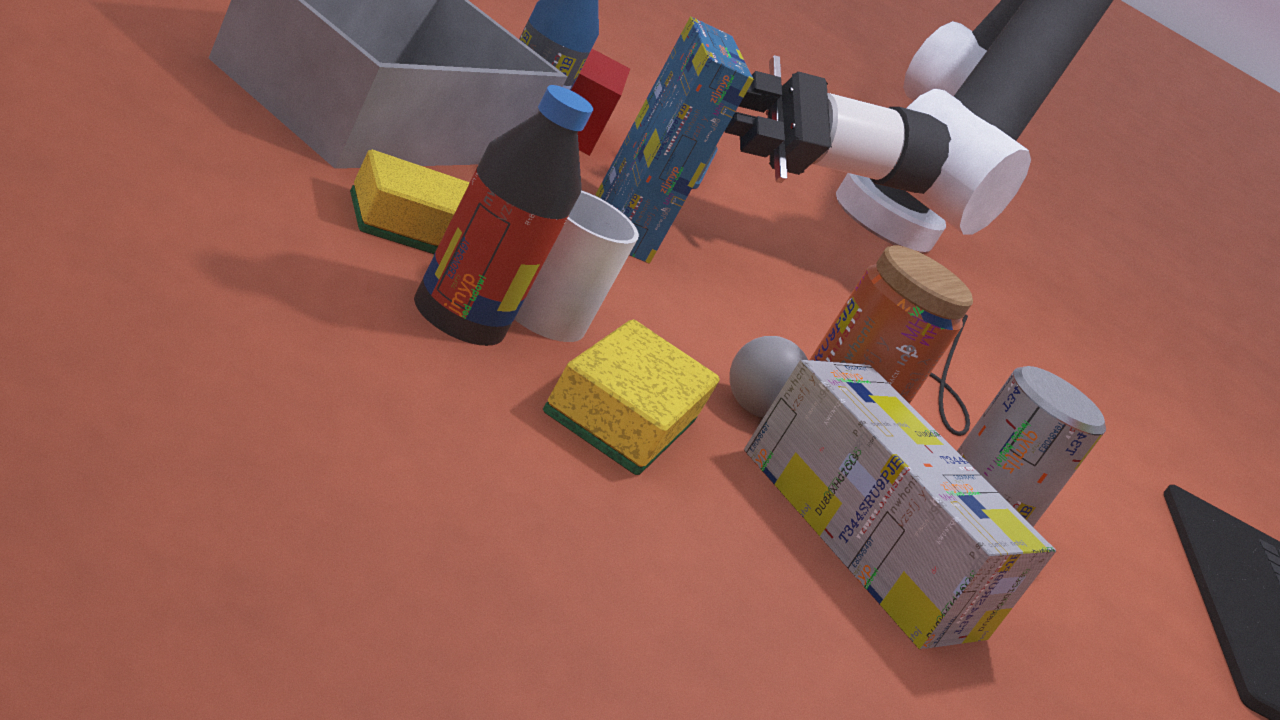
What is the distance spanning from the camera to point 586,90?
4.306 ft

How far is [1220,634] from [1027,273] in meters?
0.666

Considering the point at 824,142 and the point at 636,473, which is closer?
the point at 636,473

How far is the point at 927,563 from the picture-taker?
89.6 cm

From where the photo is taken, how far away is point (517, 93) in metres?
1.175

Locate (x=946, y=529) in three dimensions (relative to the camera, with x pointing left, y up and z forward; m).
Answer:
(-0.178, -0.099, 0.888)

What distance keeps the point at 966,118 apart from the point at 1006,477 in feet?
1.269

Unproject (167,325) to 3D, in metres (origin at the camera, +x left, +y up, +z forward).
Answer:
(0.249, 0.018, 0.803)

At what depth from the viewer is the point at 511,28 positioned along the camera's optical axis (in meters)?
1.542

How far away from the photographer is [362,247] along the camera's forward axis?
0.984 meters

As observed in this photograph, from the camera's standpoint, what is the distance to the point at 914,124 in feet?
4.194

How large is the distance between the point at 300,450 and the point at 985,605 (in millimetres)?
416

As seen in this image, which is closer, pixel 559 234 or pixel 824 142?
pixel 559 234

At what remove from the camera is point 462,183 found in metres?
1.056

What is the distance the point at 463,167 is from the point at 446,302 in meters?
0.268

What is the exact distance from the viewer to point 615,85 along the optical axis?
1328mm

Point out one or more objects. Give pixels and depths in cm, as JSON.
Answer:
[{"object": "box", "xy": [897, 504], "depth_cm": 91.4}, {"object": "sponge", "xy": [631, 395], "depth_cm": 90.7}]

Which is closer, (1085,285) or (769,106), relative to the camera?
(769,106)
